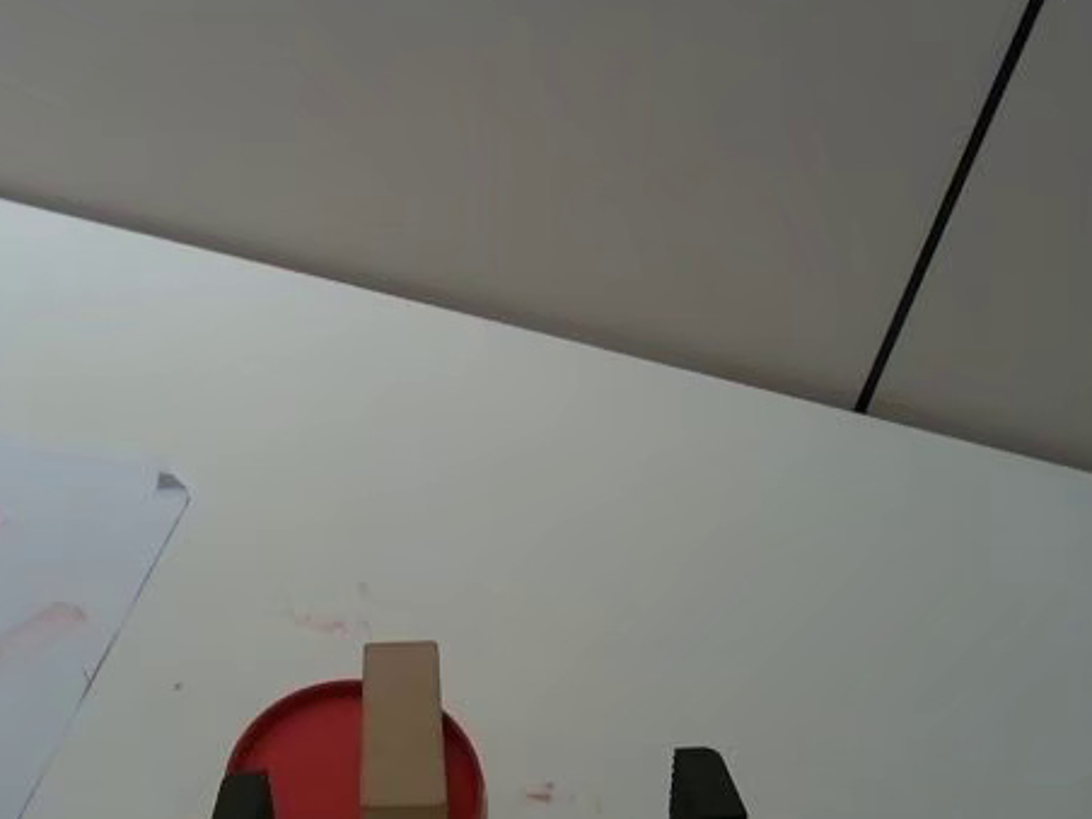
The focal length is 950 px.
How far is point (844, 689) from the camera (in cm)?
29.6
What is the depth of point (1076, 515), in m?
0.35
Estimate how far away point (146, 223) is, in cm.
46.5
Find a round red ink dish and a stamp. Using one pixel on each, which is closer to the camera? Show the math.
Round red ink dish: at (310, 735), depth ≈ 25.9 cm
Stamp: at (402, 750), depth ≈ 21.7 cm
Compare the depths: 21.7 < 25.9
Answer: stamp
